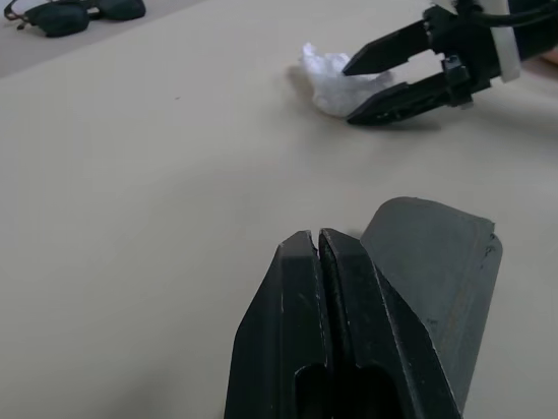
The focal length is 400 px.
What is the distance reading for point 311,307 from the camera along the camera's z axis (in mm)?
65

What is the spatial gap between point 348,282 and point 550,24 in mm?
252

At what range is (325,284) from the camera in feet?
0.25

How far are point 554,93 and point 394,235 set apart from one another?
0.25 metres

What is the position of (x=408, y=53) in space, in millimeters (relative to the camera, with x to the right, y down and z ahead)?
(95, -115, 294)

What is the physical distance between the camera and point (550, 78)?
13.07 inches

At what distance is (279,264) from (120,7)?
0.54 meters

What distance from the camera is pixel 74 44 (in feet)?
1.46

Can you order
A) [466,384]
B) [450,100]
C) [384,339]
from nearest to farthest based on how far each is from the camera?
1. [384,339]
2. [466,384]
3. [450,100]

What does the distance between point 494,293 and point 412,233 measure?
55 mm

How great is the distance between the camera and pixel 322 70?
0.32m

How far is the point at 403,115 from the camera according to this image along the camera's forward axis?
0.28m

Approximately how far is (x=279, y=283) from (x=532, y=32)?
25.4cm

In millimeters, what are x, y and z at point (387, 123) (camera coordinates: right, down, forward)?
(77, -61, 285)

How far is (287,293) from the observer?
6.8 centimetres

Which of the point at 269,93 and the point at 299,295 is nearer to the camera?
the point at 299,295

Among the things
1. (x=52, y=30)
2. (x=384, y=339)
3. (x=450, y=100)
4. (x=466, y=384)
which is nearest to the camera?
(x=384, y=339)

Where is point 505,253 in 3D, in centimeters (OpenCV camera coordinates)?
(11.3, 2.2, 19.9)

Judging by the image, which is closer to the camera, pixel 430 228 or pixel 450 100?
pixel 430 228

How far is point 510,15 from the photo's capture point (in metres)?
0.21

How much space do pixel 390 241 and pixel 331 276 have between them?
9.7 centimetres

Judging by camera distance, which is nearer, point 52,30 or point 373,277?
point 373,277

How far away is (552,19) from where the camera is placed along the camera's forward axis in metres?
0.23
